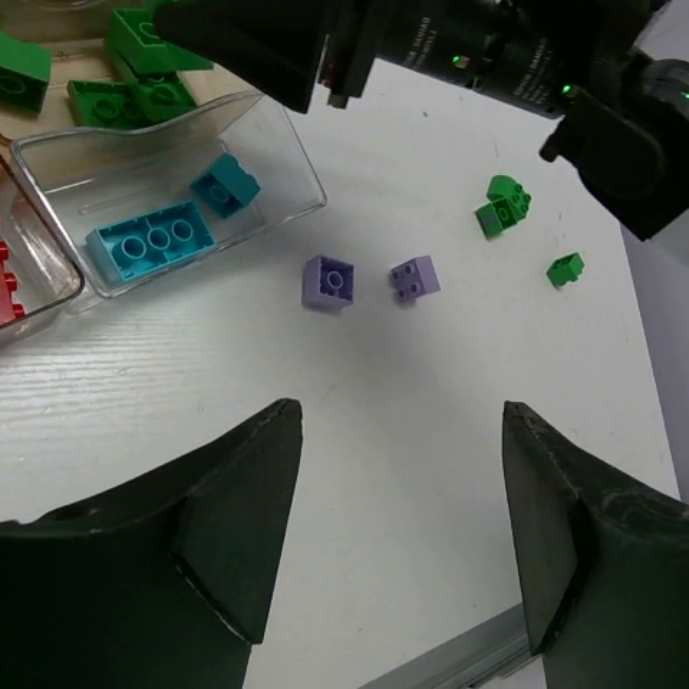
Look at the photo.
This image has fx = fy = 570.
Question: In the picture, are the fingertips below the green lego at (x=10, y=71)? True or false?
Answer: True.

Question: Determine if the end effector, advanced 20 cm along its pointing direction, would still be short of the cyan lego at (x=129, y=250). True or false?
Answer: False

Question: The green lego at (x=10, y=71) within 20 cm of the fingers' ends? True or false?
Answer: False

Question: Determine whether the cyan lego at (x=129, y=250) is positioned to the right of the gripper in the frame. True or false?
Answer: False

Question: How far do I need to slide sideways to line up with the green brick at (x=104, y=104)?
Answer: For the green brick at (x=104, y=104): 7.4 in to the left.

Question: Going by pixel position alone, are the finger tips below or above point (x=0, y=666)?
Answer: In the shot, the finger tips are above point (x=0, y=666).

